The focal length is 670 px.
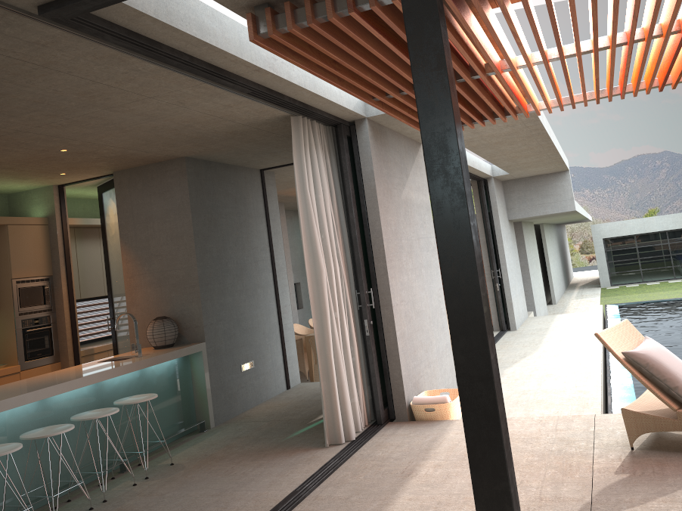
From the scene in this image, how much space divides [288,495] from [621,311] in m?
12.2

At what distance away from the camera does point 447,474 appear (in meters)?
4.88

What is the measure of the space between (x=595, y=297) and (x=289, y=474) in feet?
73.4

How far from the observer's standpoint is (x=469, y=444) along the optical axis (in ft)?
7.42

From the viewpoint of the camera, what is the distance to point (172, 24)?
354cm

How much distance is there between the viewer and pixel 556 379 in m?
8.98

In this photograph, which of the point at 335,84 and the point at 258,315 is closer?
the point at 335,84

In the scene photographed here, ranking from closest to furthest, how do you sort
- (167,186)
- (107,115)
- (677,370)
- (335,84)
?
1. (335,84)
2. (677,370)
3. (107,115)
4. (167,186)

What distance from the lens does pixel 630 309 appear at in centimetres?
1525

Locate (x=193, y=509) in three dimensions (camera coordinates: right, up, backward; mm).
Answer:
(-1028, -1754, -4798)

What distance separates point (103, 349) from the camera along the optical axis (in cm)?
876

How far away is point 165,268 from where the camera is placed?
749 cm

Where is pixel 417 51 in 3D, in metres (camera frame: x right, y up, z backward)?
(0.27, 0.71, -2.27)

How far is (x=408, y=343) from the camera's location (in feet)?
22.6

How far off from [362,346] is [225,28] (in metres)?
3.57

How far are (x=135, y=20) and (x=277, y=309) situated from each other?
590 cm

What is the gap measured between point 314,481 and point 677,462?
2474mm

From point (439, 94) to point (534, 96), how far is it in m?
4.36

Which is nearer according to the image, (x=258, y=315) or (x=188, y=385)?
(x=188, y=385)

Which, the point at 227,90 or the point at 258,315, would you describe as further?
the point at 258,315

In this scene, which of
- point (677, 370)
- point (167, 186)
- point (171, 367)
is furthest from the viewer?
point (167, 186)

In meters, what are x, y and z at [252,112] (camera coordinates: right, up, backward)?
(-0.77, 1.25, -5.72)

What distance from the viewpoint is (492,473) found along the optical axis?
2.24 metres
